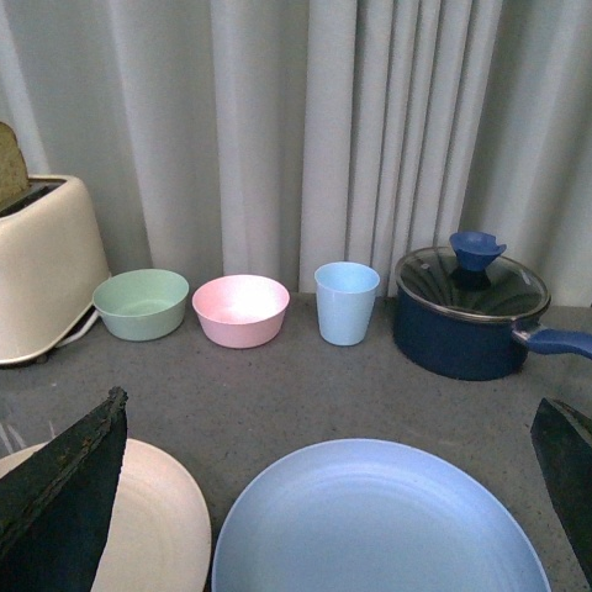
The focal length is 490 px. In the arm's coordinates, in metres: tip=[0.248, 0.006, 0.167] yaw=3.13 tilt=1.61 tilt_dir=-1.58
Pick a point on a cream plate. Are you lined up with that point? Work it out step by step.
Cream plate: at (157, 549)
Spot straight below the gripper: below the image
Offset right in the image ≈ -0.110 m
Offset up in the image ≈ 0.154 m
Image right, in the arm's axes = (cos(yaw), sin(yaw)) = (cos(3.13), sin(3.13)) = (-1.000, 0.012)
Image up, in the arm's axes = (-sin(yaw), cos(yaw)) = (-0.012, -1.000)
Move = offset right · image right + offset up · image up = -0.110 · (-1.000, 0.012) + 0.154 · (-0.012, -1.000) = (0.108, -0.155) m
Target = tip + move = (0.248, 0.006) + (0.108, -0.155) = (0.356, -0.149) m
Length of the move = √(0.108² + (-0.155)²) = 0.189 m
Lined up (within 0.02 m)? 0.189 ≥ 0.02, so no
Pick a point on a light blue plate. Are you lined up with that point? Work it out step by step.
Light blue plate: at (347, 514)
Spot straight below the gripper: below the image
Offset right in the image ≈ 0.033 m
Offset up in the image ≈ 0.185 m
Image right, in the arm's axes = (cos(yaw), sin(yaw)) = (cos(3.13), sin(3.13)) = (-1.000, 0.012)
Image up, in the arm's axes = (-sin(yaw), cos(yaw)) = (-0.012, -1.000)
Move = offset right · image right + offset up · image up = 0.033 · (-1.000, 0.012) + 0.185 · (-0.012, -1.000) = (-0.035, -0.185) m
Target = tip + move = (0.248, 0.006) + (-0.035, -0.185) = (0.213, -0.179) m
Length of the move = √((-0.035)² + (-0.185)²) = 0.188 m
Lined up (within 0.02 m)? 0.188 ≥ 0.02, so no
